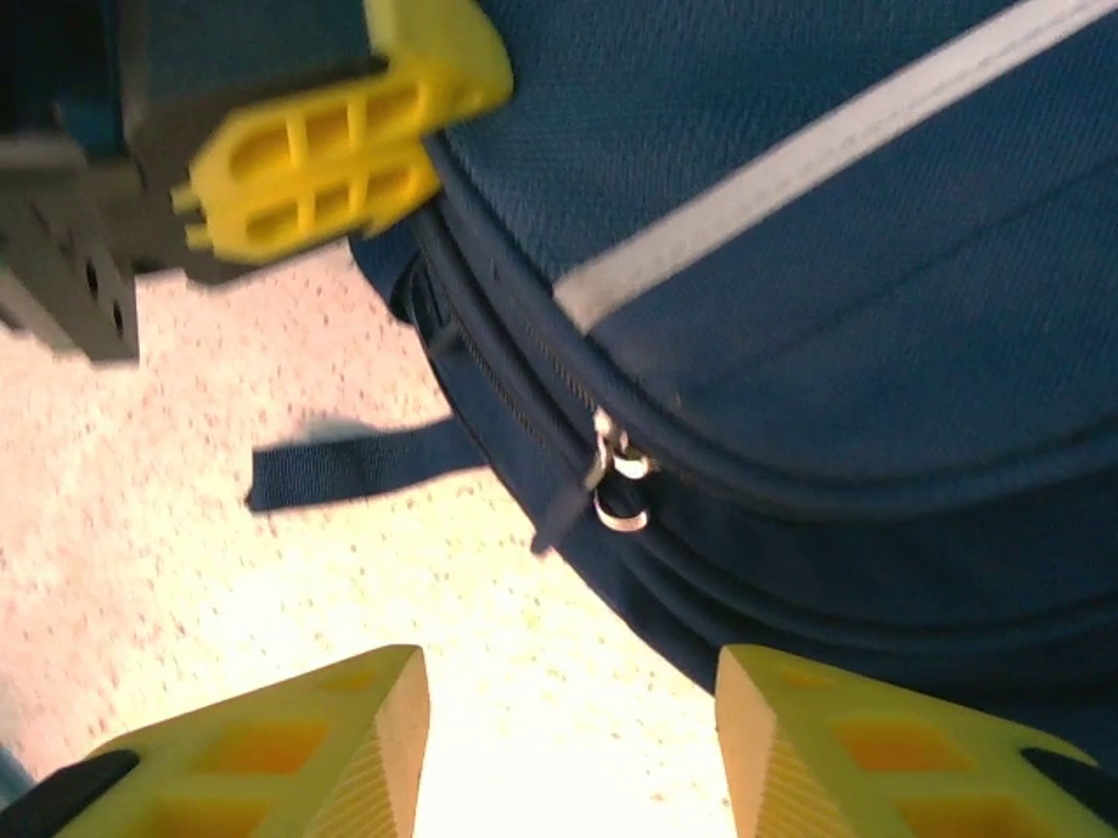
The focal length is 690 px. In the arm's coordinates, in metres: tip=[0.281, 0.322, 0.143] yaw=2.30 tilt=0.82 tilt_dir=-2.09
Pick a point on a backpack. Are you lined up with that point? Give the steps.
Backpack: at (759, 292)
Going straight down, the gripper lands at: (703, 654)
Offset right in the picture: about 0.030 m
Offset up in the picture: about 0.055 m
Picture right, in the arm's axes = (cos(yaw), sin(yaw)) = (cos(2.30), sin(2.30)) = (-0.666, 0.746)
Picture up, in the arm's axes = (-sin(yaw), cos(yaw)) = (-0.746, -0.666)
Move = offset right * picture right + offset up * picture up = 0.030 * (-0.666, 0.746) + 0.055 * (-0.746, -0.666) = (-0.061, -0.014) m
New position = tip + move = (0.281, 0.322) + (-0.061, -0.014) = (0.220, 0.308) m
Length of the move = sqrt((-0.061)^2 + (-0.014)^2) = 0.063 m
Lined up (within 0.02 m)? 0.063 >= 0.02, so no
